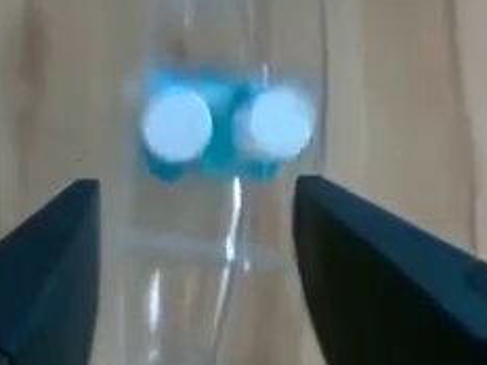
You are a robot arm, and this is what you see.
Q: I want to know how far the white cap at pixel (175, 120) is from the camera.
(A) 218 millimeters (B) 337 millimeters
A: A
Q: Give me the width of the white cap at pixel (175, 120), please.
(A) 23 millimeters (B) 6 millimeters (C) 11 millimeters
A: A
